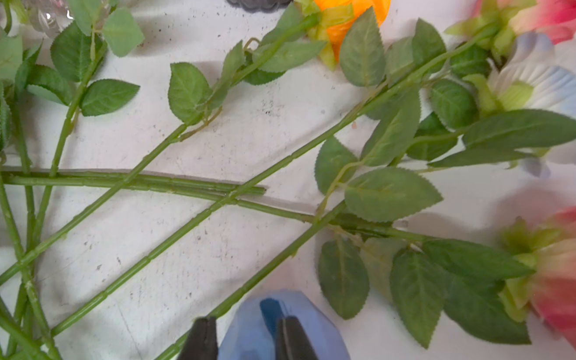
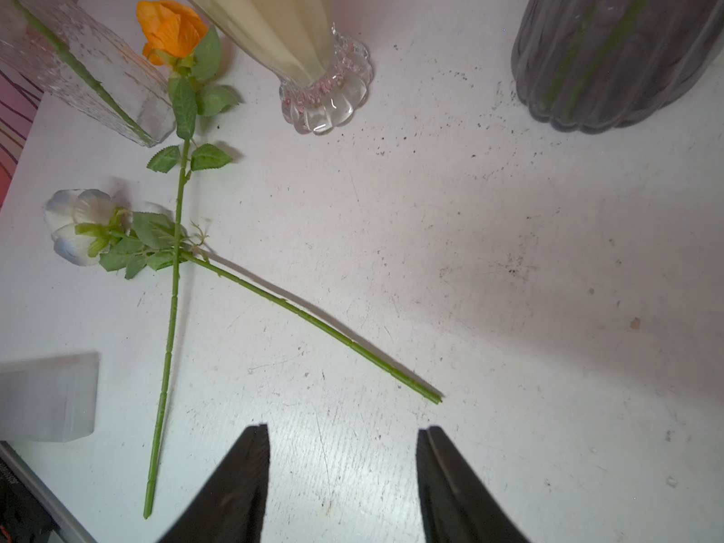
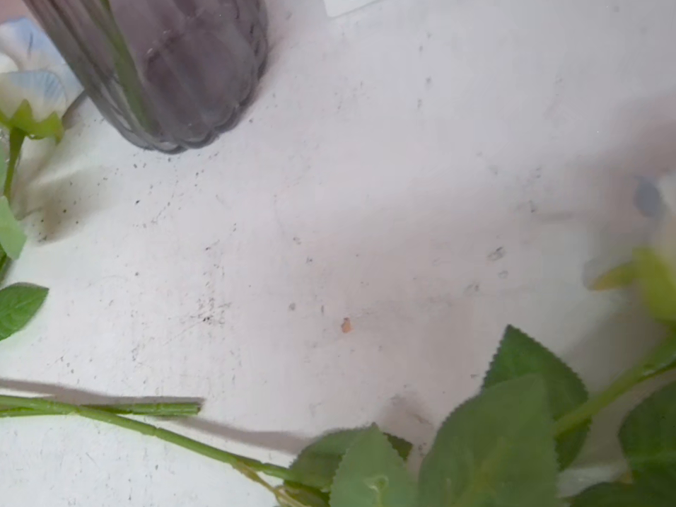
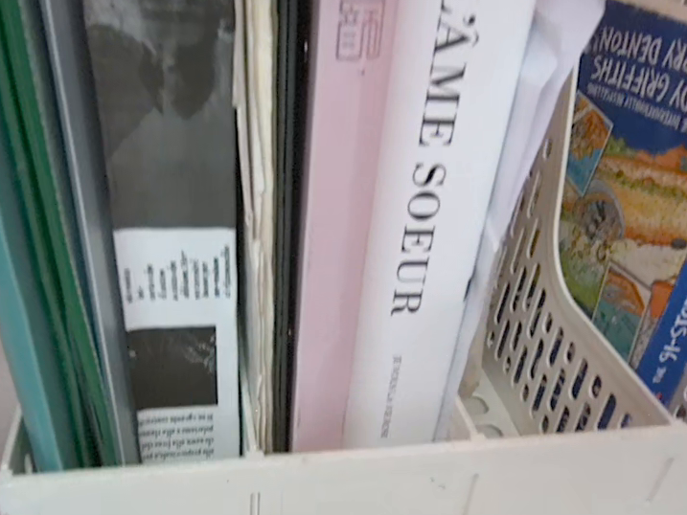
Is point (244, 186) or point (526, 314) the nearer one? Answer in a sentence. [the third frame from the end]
Between point (244, 186) and point (526, 314), the one closer to the camera is point (526, 314).
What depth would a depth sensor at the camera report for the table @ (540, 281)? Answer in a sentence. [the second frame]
The distance from the camera to the table @ (540, 281) is 20.6 cm.
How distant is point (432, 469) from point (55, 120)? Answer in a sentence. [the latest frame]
Measured in 3D, the distance from point (55, 120) to point (432, 469) is 15.9 cm.
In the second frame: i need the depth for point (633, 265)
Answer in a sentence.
The depth of point (633, 265) is 19.2 cm.
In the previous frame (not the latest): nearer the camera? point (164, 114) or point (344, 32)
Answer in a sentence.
Of point (164, 114) and point (344, 32), the shallower in depth is point (164, 114).
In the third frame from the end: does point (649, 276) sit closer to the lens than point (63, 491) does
yes
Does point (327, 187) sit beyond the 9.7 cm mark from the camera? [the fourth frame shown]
yes
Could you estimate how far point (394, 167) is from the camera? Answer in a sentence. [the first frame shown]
Point (394, 167) lies at roughly 18.7 cm from the camera.
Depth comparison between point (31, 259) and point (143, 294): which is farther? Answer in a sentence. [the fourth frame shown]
Ranking point (31, 259) and point (143, 294) by depth, the farther comes out as point (143, 294).
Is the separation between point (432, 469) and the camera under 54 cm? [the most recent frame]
yes
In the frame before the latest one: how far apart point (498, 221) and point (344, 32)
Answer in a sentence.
Point (498, 221) and point (344, 32) are 12.4 cm apart.
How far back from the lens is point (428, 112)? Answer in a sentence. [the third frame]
The distance from the camera to point (428, 112) comes out to 24.7 cm.
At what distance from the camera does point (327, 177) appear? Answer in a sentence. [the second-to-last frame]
Relative to the camera, point (327, 177) sits at a depth of 24.7 cm.
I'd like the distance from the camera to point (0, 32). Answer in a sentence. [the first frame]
In camera coordinates, point (0, 32) has a depth of 22.4 cm.
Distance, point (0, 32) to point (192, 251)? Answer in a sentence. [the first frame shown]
A straight line from point (0, 32) to point (192, 251) would be 25.0 cm long.
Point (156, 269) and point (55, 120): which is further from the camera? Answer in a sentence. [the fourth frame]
Out of point (156, 269) and point (55, 120), the one further from the camera is point (156, 269).
